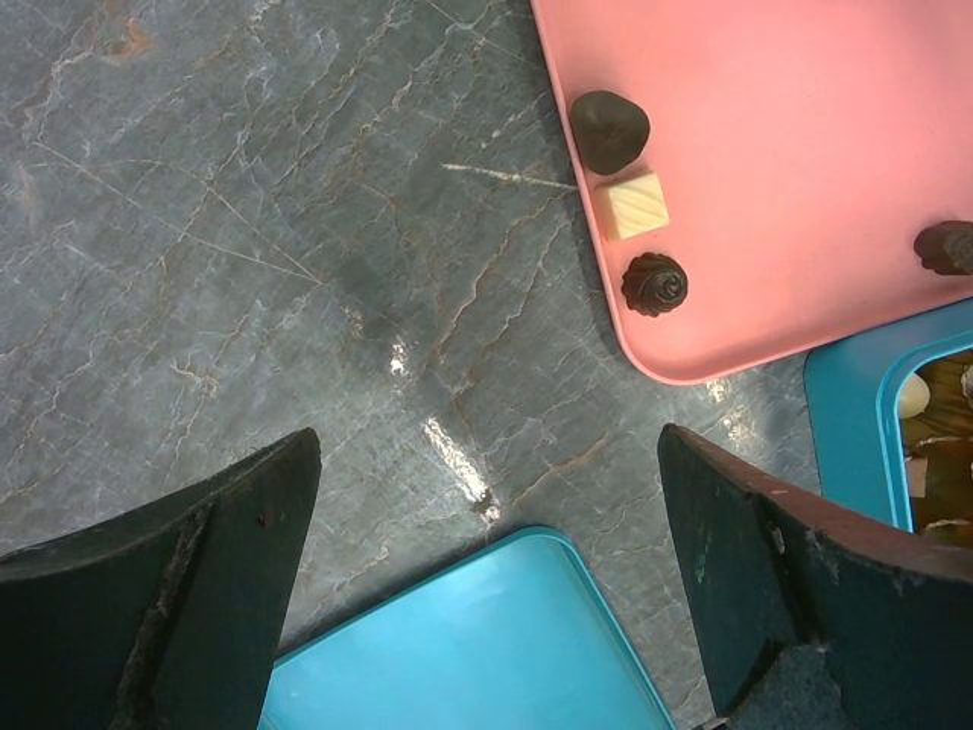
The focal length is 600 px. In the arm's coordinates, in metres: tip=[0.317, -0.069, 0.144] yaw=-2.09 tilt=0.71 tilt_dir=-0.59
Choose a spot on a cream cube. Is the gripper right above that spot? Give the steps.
Cream cube: pixel (630, 206)
Going straight down, the gripper lands at: (475, 359)
Offset right in the image ≈ 0.066 m
Offset up in the image ≈ 0.069 m
Image right, in the arm's axes = (cos(yaw), sin(yaw)) = (cos(-2.09), sin(-2.09)) = (-0.496, -0.868)
Image up, in the arm's axes = (-sin(yaw), cos(yaw)) = (0.868, -0.496)
Move = offset right × image right + offset up × image up = 0.066 × (-0.496, -0.868) + 0.069 × (0.868, -0.496) = (0.027, -0.092) m
Target = tip + move = (0.317, -0.069) + (0.027, -0.092) = (0.344, -0.161) m
Distance to move = √(0.027² + (-0.092)²) = 0.096 m
Lined up (within 0.02 m)? 0.096 ≥ 0.02, so no
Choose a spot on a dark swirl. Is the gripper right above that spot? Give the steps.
Dark swirl: pixel (654, 282)
Going straight down, the gripper lands at: (475, 359)
Offset right in the image ≈ 0.079 m
Offset up in the image ≈ 0.037 m
Image right, in the arm's axes = (cos(yaw), sin(yaw)) = (cos(-2.09), sin(-2.09)) = (-0.496, -0.868)
Image up, in the arm's axes = (-sin(yaw), cos(yaw)) = (0.868, -0.496)
Move = offset right × image right + offset up × image up = 0.079 × (-0.496, -0.868) + 0.037 × (0.868, -0.496) = (-0.007, -0.087) m
Target = tip + move = (0.317, -0.069) + (-0.007, -0.087) = (0.310, -0.156) m
Distance to move = √((-0.007)² + (-0.087)²) = 0.087 m
Lined up (within 0.02 m)? 0.087 ≥ 0.02, so no
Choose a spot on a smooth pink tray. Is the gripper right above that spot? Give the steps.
Smooth pink tray: pixel (812, 137)
Going straight down, the gripper lands at: (475, 359)
Offset right in the image ≈ 0.156 m
Offset up in the image ≈ 0.102 m
Image right, in the arm's axes = (cos(yaw), sin(yaw)) = (cos(-2.09), sin(-2.09)) = (-0.496, -0.868)
Image up, in the arm's axes = (-sin(yaw), cos(yaw)) = (0.868, -0.496)
Move = offset right × image right + offset up × image up = 0.156 × (-0.496, -0.868) + 0.102 × (0.868, -0.496) = (0.011, -0.186) m
Target = tip + move = (0.317, -0.069) + (0.011, -0.186) = (0.328, -0.255) m
Distance to move = √(0.011² + (-0.186)²) = 0.186 m
Lined up (within 0.02 m)? 0.186 ≥ 0.02, so no
